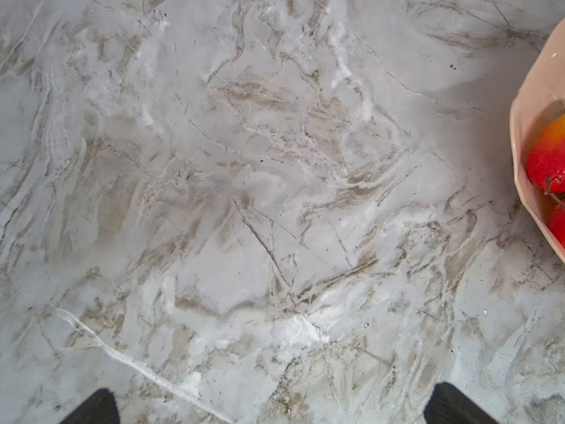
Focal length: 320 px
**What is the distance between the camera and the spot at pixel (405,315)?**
272 millimetres

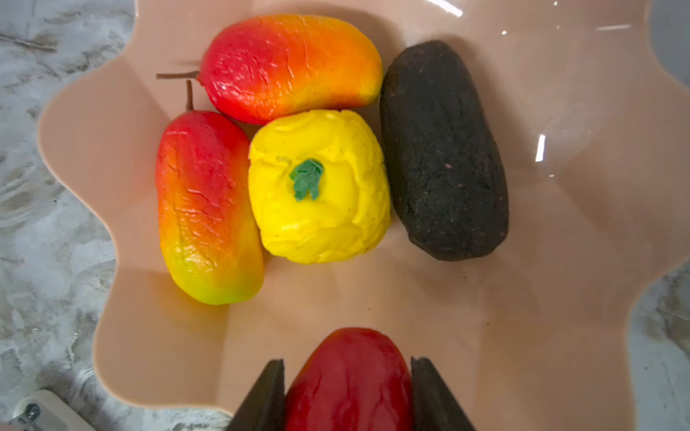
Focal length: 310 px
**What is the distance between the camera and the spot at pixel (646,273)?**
113 millimetres

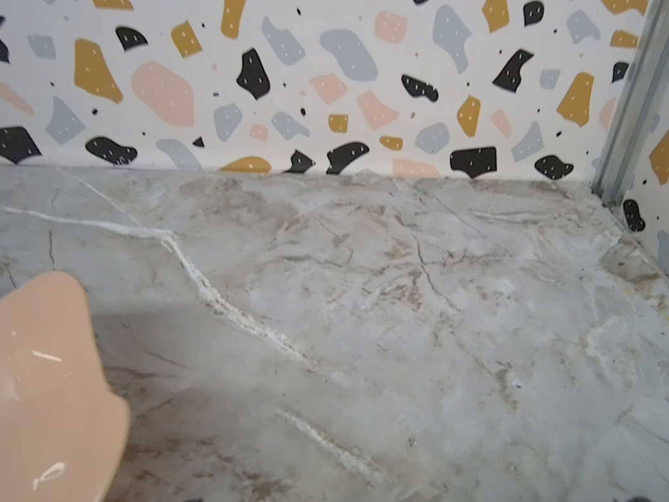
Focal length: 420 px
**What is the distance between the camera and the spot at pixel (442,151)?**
485 millimetres

